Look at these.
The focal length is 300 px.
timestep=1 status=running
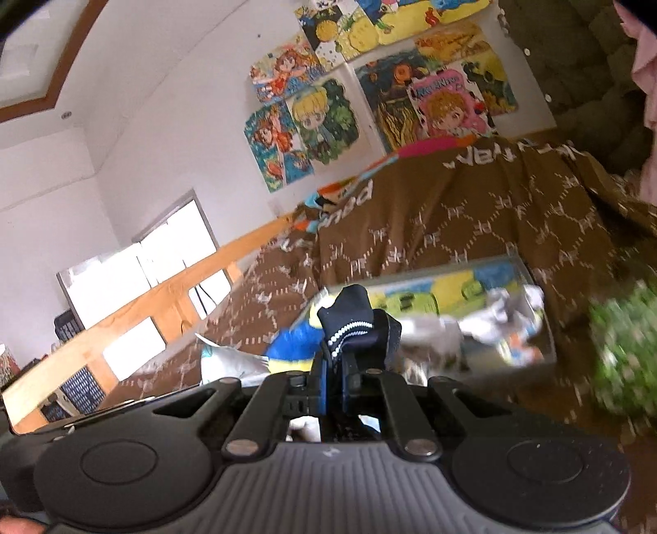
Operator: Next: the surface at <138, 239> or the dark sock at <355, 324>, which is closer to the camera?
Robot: the dark sock at <355, 324>
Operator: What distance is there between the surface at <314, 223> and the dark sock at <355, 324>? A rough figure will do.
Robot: approximately 33 inches
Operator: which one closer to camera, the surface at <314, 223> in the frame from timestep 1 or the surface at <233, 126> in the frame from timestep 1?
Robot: the surface at <314, 223> in the frame from timestep 1
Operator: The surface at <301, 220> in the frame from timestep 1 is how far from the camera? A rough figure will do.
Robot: approximately 40 inches
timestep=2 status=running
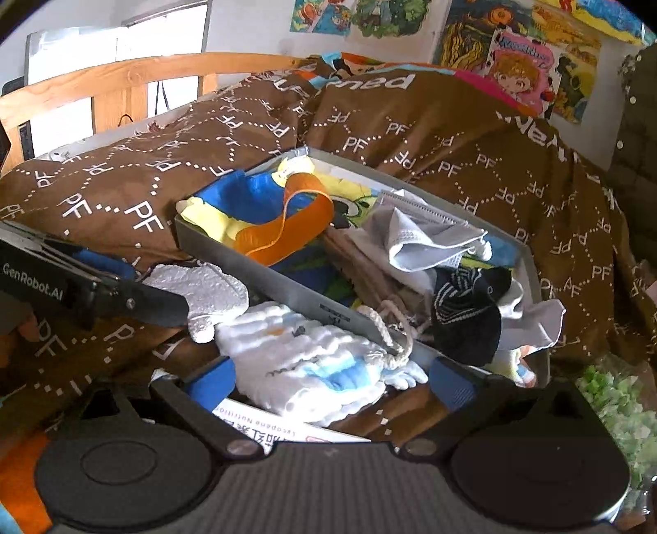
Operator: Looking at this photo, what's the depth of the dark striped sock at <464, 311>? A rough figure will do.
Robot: approximately 8 inches
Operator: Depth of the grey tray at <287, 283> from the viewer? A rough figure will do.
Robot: approximately 9 inches
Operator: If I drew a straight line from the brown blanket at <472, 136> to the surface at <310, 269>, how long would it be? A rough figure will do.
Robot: approximately 15 inches
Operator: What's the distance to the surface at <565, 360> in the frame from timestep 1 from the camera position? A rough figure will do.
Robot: approximately 9 inches
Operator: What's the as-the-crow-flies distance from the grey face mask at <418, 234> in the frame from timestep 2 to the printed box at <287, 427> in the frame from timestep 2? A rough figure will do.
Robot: approximately 6 inches
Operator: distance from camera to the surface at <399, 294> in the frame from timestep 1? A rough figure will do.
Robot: approximately 20 inches
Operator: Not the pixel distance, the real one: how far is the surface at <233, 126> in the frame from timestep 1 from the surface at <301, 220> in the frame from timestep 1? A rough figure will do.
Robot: approximately 27 inches
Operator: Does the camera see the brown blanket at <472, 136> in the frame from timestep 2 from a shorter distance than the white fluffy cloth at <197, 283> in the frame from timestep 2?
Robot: no
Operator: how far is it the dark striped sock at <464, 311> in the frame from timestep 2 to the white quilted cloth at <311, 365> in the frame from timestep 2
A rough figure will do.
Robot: approximately 4 inches
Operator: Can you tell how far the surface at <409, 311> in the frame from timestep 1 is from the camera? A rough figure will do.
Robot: approximately 18 inches
